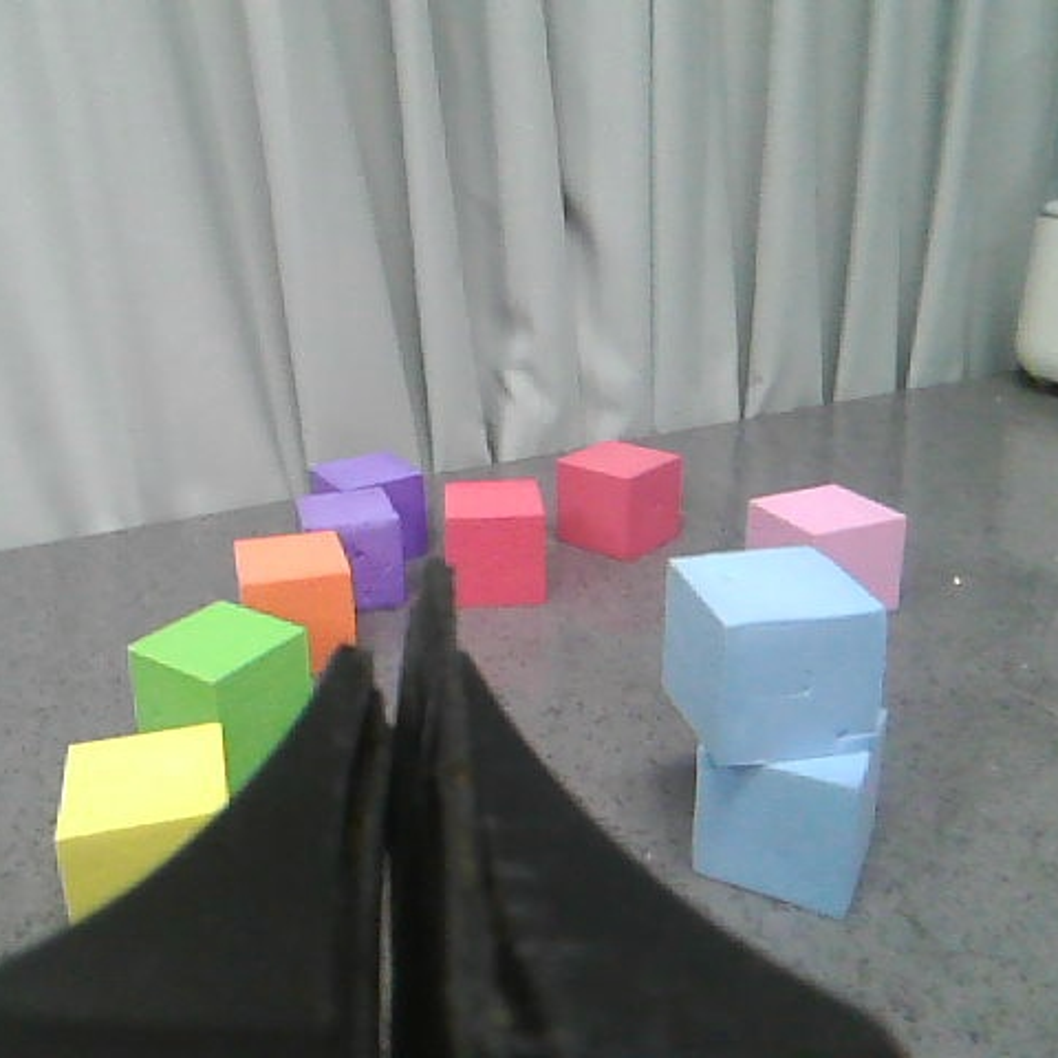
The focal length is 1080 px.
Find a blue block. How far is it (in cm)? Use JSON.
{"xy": [774, 638], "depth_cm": 38.4}
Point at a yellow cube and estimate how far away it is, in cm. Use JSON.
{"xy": [137, 792], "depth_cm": 40.0}
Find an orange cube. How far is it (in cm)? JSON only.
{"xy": [294, 578], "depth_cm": 57.3}
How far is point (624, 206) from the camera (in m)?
0.889
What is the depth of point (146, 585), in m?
0.719
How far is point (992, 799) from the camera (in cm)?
46.7
